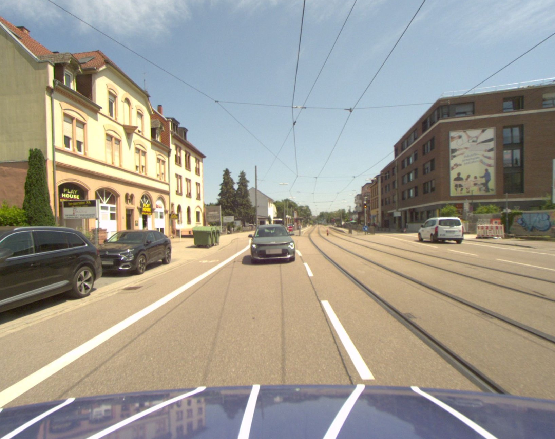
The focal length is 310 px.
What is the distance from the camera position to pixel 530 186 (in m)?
39.9

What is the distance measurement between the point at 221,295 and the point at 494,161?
1754 inches

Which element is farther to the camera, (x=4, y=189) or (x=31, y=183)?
(x=4, y=189)

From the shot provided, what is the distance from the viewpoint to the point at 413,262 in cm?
1188

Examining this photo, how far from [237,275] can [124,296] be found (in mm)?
3732

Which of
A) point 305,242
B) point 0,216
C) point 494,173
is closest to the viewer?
point 0,216

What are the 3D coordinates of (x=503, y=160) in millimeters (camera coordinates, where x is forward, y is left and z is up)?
(40488, -27641, 7172)

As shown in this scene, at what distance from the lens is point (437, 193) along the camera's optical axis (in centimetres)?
4375

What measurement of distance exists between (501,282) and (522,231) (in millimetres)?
21570

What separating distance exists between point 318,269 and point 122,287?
620 centimetres

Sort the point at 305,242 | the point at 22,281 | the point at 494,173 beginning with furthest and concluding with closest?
the point at 494,173 → the point at 305,242 → the point at 22,281

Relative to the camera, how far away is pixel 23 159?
1576 cm

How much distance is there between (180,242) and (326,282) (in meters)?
20.7

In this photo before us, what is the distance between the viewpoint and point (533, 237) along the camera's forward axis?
74.8 ft

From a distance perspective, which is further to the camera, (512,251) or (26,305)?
(512,251)

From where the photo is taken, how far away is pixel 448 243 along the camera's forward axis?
20.6m

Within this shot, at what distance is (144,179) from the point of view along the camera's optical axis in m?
26.3

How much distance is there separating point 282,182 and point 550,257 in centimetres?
4451

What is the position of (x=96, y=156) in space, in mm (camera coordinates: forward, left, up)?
(19775, 12077, 4129)

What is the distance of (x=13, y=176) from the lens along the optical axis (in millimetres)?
15786

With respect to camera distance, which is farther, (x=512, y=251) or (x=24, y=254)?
(x=512, y=251)

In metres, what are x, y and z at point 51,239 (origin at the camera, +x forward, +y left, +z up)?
(6.41, 4.98, -0.45)

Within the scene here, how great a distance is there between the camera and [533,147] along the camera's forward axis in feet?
131
